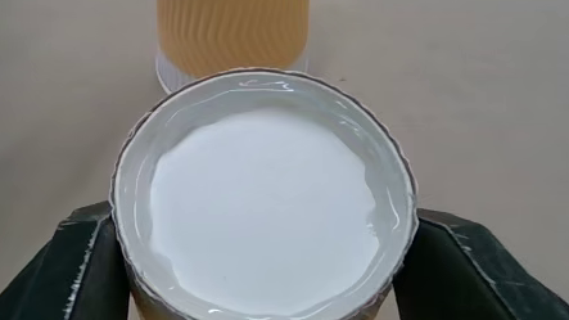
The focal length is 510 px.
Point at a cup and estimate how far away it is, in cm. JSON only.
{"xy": [263, 194], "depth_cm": 9.3}
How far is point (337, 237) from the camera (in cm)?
8.6
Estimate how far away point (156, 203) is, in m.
0.092
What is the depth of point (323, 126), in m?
0.099
